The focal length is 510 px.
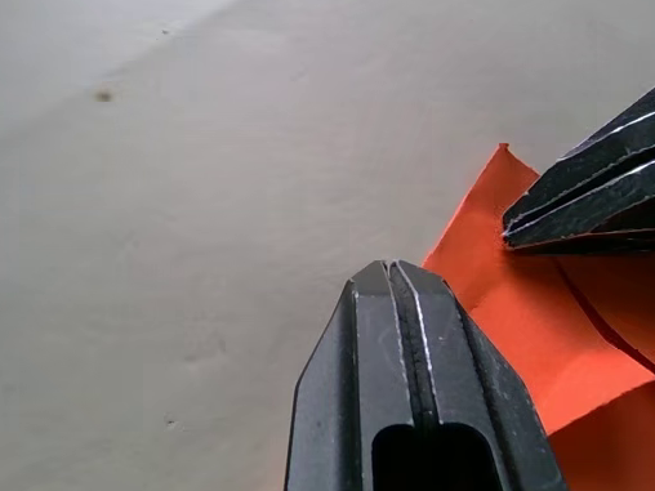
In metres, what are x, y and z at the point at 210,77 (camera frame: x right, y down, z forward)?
(-0.030, -0.043, 0.131)

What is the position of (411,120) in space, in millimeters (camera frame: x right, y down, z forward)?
(22, -32, 130)

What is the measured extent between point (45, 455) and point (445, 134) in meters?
0.108

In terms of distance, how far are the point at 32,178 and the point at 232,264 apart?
0.048m

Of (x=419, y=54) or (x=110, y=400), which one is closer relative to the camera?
(x=110, y=400)

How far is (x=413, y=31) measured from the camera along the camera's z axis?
0.147 meters

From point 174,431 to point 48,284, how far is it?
39 millimetres

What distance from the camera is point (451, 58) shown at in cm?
14.3

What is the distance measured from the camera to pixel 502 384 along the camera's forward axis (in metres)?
0.065

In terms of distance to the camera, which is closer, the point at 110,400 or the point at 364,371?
the point at 364,371

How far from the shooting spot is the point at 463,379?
62 mm

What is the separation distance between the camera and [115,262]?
10.3cm

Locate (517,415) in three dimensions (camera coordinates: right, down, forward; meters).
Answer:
(0.023, 0.021, 0.062)

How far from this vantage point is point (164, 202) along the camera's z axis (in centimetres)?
11.1

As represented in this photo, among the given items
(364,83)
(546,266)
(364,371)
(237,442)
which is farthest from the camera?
(364,83)

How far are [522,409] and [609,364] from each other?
0.045 m

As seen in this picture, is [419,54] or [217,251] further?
[419,54]

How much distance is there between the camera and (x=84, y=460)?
0.278ft

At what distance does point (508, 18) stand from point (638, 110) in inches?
2.79

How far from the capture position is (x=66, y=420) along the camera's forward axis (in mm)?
88

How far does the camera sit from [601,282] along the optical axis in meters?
0.108

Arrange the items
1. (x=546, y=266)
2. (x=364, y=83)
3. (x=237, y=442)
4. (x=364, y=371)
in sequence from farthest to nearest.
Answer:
(x=364, y=83)
(x=546, y=266)
(x=237, y=442)
(x=364, y=371)

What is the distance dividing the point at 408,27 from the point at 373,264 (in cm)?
8.5
